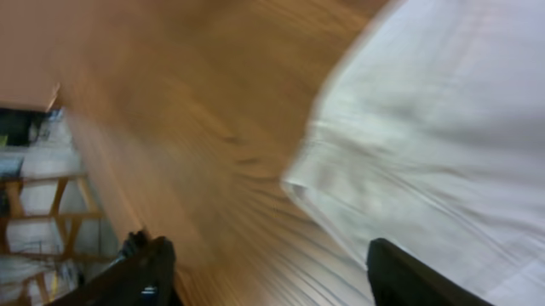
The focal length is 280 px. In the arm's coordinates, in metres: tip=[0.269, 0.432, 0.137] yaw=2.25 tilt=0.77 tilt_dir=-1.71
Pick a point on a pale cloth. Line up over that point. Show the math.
Pale cloth: pixel (417, 171)
Where the gripper would land: (371, 213)
Offset right in the image ≈ 0.033 m
Offset up in the image ≈ 0.033 m
Image right, in the arm's axes = (cos(yaw), sin(yaw)) = (cos(2.25), sin(2.25)) = (-0.628, 0.778)
Image up, in the arm's axes = (-sin(yaw), cos(yaw)) = (-0.778, -0.628)
Move = offset right × image right + offset up × image up = 0.033 × (-0.628, 0.778) + 0.033 × (-0.778, -0.628) = (-0.046, 0.005) m
Target = tip + move = (0.269, 0.432) + (-0.046, 0.005) = (0.223, 0.437) m
Length of the move = √((-0.046)² + 0.005²) = 0.046 m
Lined up before the move (within 0.02 m)? 0.046 ≥ 0.02, so no
